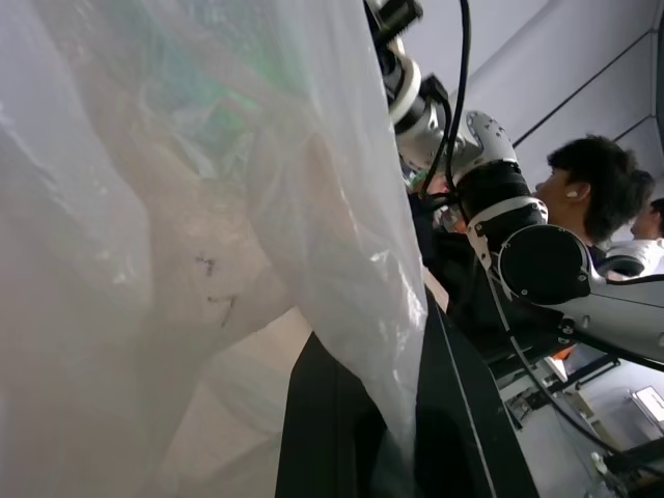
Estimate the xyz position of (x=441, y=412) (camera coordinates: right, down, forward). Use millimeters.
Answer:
(15, 23, 58)

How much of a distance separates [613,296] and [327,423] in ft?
0.975

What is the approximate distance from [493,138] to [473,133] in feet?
0.064

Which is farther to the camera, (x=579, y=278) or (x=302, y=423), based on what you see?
(x=579, y=278)

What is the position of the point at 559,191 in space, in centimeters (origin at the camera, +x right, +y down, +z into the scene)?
(53.1, -14.0, 95.3)

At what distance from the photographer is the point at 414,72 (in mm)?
290

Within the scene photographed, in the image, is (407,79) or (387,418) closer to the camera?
(387,418)

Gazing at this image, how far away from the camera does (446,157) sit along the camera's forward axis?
34.0 centimetres

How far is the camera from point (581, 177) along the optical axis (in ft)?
3.046

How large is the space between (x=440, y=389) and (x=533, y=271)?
0.871 ft

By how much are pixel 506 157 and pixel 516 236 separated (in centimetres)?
9.1

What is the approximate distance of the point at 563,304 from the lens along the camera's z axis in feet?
0.959

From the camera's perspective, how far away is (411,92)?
29.1 cm

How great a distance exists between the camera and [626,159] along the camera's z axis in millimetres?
895

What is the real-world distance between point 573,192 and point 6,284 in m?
1.047

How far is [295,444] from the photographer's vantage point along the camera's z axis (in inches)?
2.26

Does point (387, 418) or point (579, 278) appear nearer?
point (387, 418)

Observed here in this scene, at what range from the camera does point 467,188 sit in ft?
1.167

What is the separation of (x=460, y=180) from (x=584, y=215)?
743 millimetres

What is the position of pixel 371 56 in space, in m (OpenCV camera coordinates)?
(0.008, -0.038, 0.080)

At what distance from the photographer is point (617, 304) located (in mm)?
280
